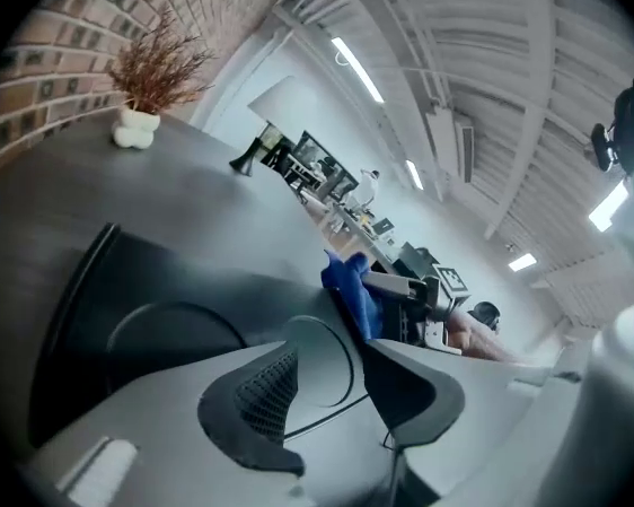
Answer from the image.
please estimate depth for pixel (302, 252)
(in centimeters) 44 centimetres
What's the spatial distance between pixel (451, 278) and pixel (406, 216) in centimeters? 467 centimetres
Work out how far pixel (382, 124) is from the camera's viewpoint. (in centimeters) 304 centimetres
